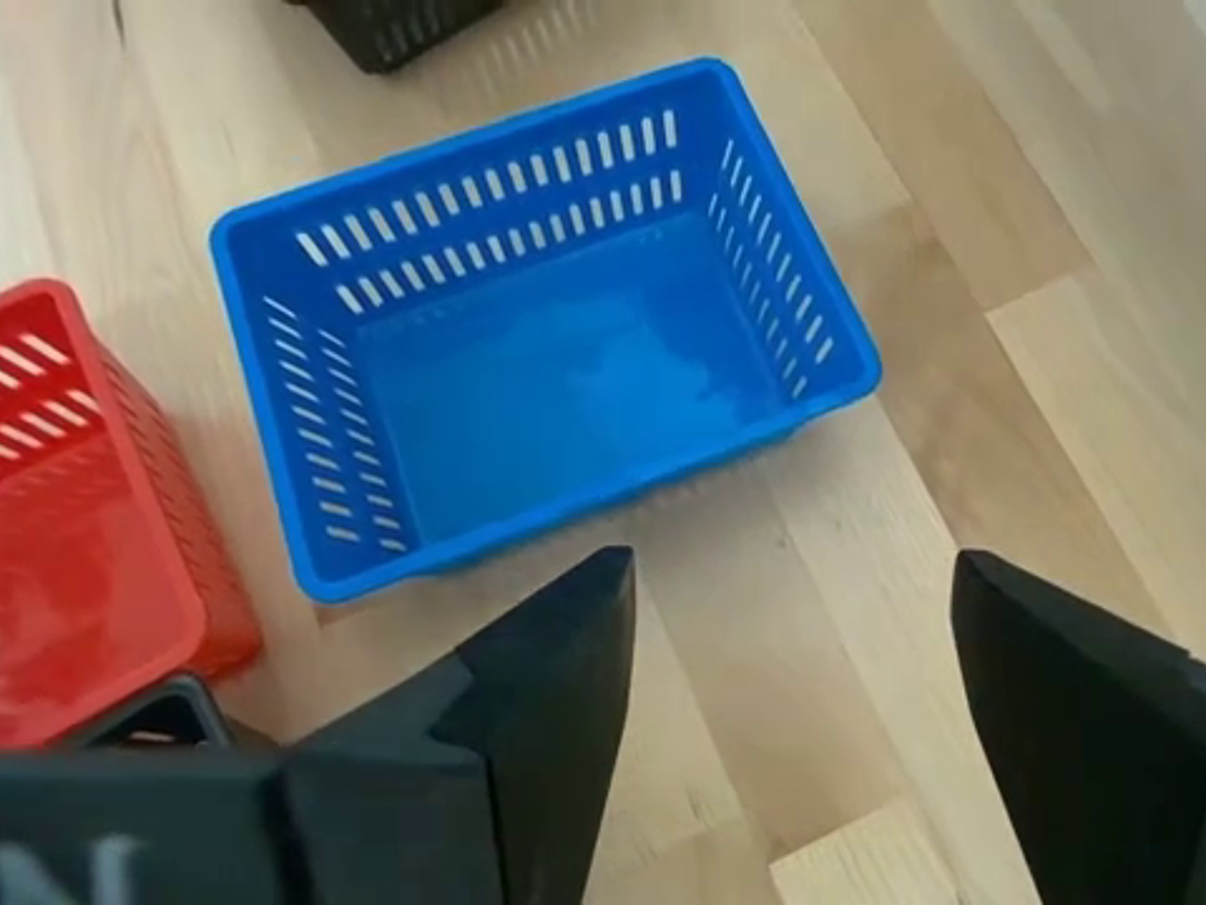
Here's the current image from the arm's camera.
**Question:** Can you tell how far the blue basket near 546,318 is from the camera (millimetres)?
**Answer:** 273

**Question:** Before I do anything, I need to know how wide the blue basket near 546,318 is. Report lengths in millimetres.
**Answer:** 151

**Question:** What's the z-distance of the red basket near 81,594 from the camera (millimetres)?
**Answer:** 242

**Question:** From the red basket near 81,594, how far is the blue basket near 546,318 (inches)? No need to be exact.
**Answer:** 6

